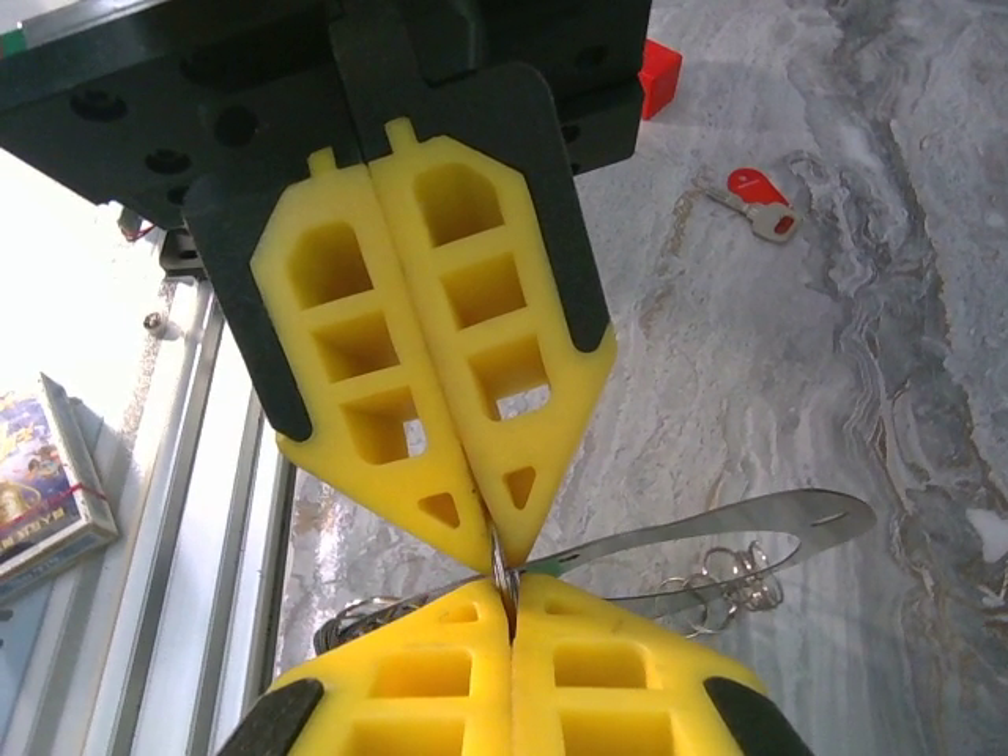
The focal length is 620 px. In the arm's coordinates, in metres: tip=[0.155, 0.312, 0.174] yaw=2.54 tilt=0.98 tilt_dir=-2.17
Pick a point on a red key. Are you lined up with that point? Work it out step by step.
Red key: at (747, 181)
Spot straight below the gripper: (518, 691)
Error right in the image ≈ 0.136 m
Error up in the image ≈ 0.253 m
Image right, in the arm's axes = (cos(yaw), sin(yaw)) = (cos(2.54), sin(2.54)) = (-0.824, 0.566)
Image up, in the arm's axes = (-sin(yaw), cos(yaw)) = (-0.566, -0.824)
Move = error right × image right + error up × image up = 0.136 × (-0.824, 0.566) + 0.253 × (-0.566, -0.824) = (-0.255, -0.131) m
New position = tip + move = (0.155, 0.312) + (-0.255, -0.131) = (-0.100, 0.181) m
Length of the move = √((-0.255)² + (-0.131)²) = 0.287 m
Lined up (within 0.02 m)? 0.287 ≥ 0.02, so no
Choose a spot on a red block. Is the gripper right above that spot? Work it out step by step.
Red block: at (659, 74)
Spot straight below the gripper: (518, 691)
Error right in the image ≈ 0.090 m
Error up in the image ≈ 0.313 m
Image right, in the arm's axes = (cos(yaw), sin(yaw)) = (cos(2.54), sin(2.54)) = (-0.824, 0.566)
Image up, in the arm's axes = (-sin(yaw), cos(yaw)) = (-0.566, -0.824)
Move = error right × image right + error up × image up = 0.090 × (-0.824, 0.566) + 0.313 × (-0.566, -0.824) = (-0.251, -0.207) m
New position = tip + move = (0.155, 0.312) + (-0.251, -0.207) = (-0.096, 0.105) m
Length of the move = √((-0.251)² + (-0.207)²) = 0.325 m
Lined up (within 0.02 m)? 0.325 ≥ 0.02, so no
